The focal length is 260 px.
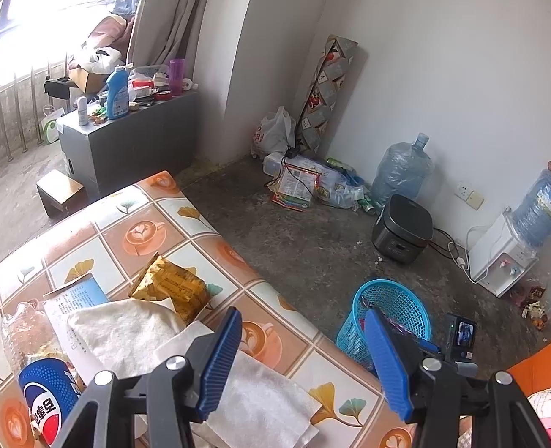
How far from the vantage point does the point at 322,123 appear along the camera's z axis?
1.402 m

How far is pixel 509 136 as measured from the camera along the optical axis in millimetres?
876

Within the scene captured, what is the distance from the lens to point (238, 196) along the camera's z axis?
119.0 centimetres

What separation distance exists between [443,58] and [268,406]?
1.506 metres

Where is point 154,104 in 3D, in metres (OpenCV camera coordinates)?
(-0.483, -0.481, 0.877)

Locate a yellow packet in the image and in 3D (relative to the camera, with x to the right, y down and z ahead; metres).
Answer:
(171,283), at (-0.104, 0.057, 0.240)

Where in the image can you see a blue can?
(49,393)

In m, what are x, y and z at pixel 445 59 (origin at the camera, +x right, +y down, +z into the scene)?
(0.817, -0.869, 0.912)

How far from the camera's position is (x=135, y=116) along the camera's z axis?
2.646 feet

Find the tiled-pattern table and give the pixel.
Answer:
[148, 233]

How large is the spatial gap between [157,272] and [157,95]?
951 mm

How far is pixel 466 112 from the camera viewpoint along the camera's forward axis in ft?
3.222

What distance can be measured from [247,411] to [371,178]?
1513 mm

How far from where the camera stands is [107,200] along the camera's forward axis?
350 mm

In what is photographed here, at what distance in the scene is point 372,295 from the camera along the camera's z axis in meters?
0.710

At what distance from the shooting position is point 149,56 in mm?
968

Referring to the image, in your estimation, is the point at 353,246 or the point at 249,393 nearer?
the point at 249,393

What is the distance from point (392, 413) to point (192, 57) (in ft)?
4.813

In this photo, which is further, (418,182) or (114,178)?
(418,182)

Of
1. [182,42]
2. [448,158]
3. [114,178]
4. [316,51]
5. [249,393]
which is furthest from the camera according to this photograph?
[316,51]
